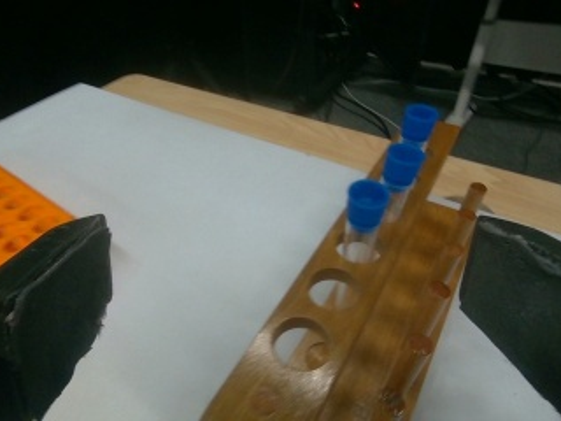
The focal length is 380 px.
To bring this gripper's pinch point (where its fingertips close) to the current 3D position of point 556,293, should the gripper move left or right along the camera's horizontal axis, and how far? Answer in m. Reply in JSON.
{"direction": "right", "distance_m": 0.049}

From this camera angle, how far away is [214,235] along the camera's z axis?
31.4 centimetres

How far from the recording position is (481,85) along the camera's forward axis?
1843 millimetres

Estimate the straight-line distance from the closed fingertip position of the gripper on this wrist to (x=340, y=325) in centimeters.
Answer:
6.5

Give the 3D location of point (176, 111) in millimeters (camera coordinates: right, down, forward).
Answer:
(-146, -138, 521)

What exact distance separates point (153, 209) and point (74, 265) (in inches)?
11.15

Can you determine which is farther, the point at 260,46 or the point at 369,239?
the point at 260,46

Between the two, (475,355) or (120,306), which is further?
(120,306)

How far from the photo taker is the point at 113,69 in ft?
4.343

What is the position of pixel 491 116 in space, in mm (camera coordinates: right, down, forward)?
(875, -391, 1663)

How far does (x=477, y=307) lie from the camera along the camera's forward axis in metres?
0.087

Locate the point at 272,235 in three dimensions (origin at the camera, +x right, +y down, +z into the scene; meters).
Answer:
(-0.007, 0.021, 0.313)

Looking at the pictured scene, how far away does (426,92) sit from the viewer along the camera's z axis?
6.101 ft

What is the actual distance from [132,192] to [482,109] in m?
1.732

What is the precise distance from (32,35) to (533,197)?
4.011ft

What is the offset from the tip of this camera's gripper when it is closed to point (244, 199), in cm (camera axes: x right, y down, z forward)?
(-3.2, -1.7, 23.6)

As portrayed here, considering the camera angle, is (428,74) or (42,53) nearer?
(42,53)

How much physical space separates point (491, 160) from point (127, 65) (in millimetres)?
1391

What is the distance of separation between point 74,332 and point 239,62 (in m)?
1.568

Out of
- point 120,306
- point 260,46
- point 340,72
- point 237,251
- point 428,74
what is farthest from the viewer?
point 428,74

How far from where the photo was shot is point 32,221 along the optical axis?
0.851 feet

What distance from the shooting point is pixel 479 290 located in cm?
8.6

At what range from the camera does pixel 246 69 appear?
1521 millimetres

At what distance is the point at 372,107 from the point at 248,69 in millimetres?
608

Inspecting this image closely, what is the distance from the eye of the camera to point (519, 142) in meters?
1.521

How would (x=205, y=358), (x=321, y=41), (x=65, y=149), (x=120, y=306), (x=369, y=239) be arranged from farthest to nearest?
1. (x=321, y=41)
2. (x=65, y=149)
3. (x=120, y=306)
4. (x=205, y=358)
5. (x=369, y=239)

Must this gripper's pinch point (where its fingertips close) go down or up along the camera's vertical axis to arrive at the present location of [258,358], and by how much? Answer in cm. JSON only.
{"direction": "down", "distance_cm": 5.1}
